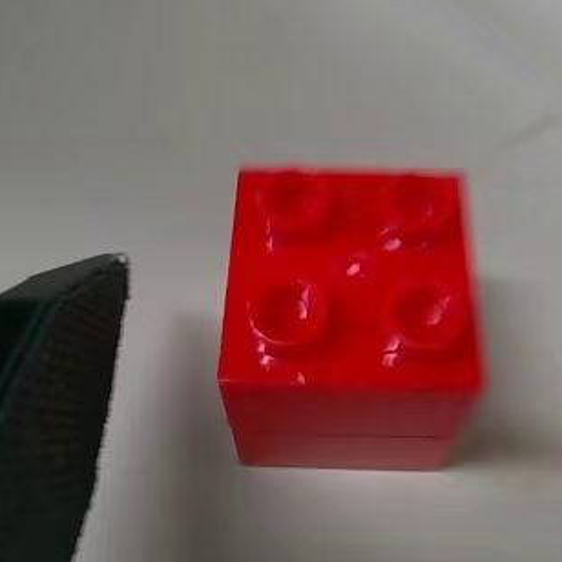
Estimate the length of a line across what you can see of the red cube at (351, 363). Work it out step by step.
True size ~ 4.6 cm
Edges: (348, 468), (357, 169)
Size in pixels = sqrt((357 - 348)**2 + (468 - 169)**2) = 299 px
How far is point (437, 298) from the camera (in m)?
0.097
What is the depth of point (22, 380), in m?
0.067
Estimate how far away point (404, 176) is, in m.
0.104
